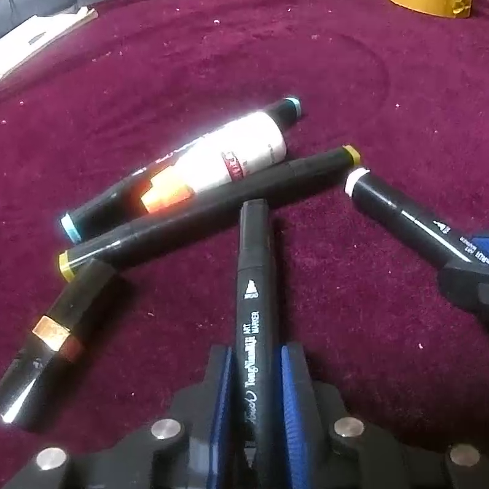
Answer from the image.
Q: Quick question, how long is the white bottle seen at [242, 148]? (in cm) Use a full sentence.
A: Based on the photo, the length of the white bottle seen at [242, 148] is estimated at 6.6 centimeters.
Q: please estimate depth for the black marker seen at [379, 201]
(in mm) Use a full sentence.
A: The black marker seen at [379, 201] lies at roughly 150 millimeters from the camera.
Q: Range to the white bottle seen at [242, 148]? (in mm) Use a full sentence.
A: The depth of the white bottle seen at [242, 148] is 165 millimeters.
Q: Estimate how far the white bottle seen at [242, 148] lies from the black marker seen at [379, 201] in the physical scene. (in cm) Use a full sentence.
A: Between the black marker seen at [379, 201] and the white bottle seen at [242, 148], the distance is 6.4 centimeters.
